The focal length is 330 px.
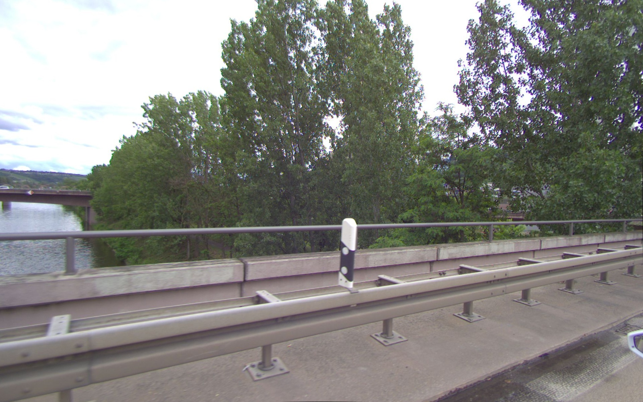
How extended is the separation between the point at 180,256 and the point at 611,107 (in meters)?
52.9

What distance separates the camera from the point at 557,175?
10.6 meters

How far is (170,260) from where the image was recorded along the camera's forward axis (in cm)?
5164

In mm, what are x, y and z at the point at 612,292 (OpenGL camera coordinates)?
(4721, -1406, -5391)

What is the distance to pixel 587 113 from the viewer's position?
35.7ft

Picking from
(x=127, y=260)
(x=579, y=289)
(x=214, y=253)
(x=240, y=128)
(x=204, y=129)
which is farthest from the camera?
(x=127, y=260)

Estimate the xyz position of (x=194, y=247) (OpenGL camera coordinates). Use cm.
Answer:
(-1974, -641, -5027)

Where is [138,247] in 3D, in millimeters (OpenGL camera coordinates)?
(-32412, -7418, -57634)

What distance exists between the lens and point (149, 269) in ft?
155

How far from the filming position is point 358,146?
15404 millimetres

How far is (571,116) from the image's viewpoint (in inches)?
407

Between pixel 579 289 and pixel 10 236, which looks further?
pixel 579 289

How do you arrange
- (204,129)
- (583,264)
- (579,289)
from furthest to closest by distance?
(204,129), (579,289), (583,264)

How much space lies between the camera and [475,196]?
1441 centimetres

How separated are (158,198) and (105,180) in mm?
44572

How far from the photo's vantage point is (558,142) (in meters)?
11.3

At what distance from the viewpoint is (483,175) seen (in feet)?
50.9

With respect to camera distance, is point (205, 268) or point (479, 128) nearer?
point (479, 128)

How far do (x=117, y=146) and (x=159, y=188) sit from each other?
33136 mm

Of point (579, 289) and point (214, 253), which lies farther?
point (214, 253)

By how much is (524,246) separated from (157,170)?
161ft

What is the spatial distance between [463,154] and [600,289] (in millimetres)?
8096

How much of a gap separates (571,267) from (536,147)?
359 inches
